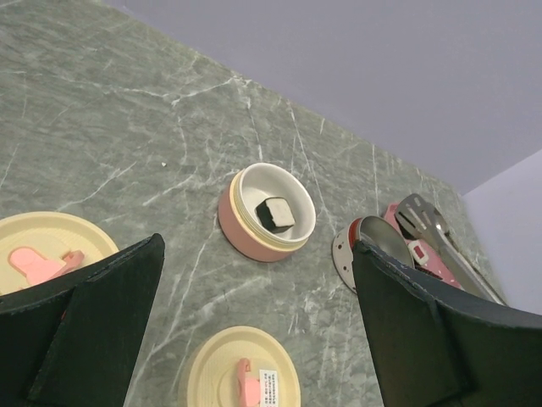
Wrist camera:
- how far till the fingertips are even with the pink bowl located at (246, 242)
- approx. 12.3 cm
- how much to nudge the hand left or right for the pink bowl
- 2.2 cm to the left
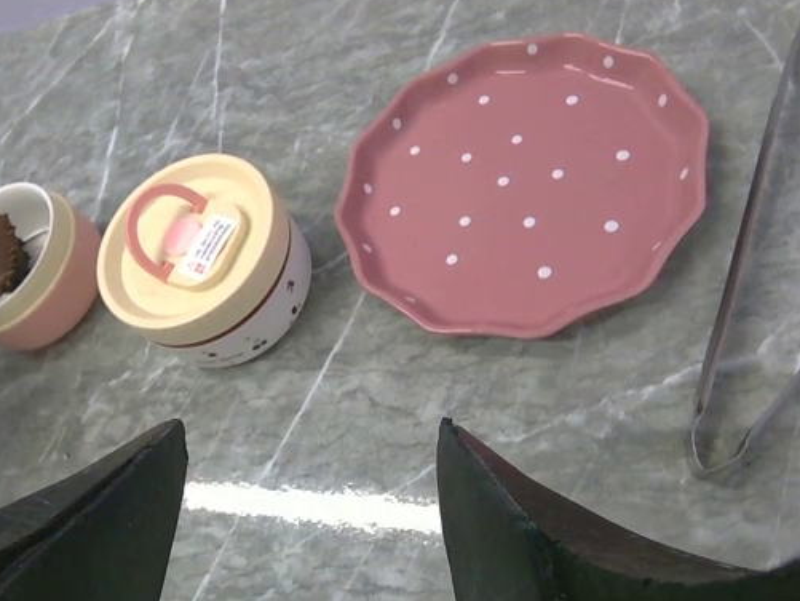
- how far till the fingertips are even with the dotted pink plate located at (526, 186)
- approx. 21.8 cm
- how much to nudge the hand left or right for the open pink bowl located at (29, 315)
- 19.7 cm to the left
